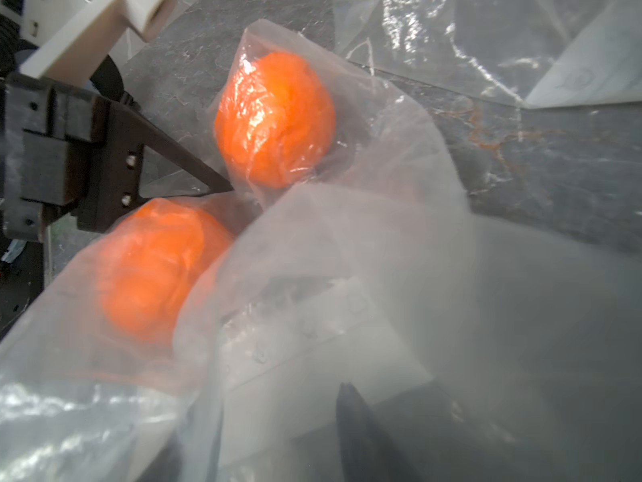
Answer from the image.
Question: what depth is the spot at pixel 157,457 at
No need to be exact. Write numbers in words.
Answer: six centimetres

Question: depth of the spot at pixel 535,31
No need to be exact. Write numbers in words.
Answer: fifteen centimetres

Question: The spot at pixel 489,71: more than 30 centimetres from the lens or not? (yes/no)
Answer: no

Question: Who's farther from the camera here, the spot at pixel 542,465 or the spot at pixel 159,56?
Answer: the spot at pixel 159,56

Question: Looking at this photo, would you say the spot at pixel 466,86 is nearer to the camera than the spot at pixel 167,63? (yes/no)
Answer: yes

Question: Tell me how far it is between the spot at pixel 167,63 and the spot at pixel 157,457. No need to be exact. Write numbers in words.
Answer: forty-one centimetres

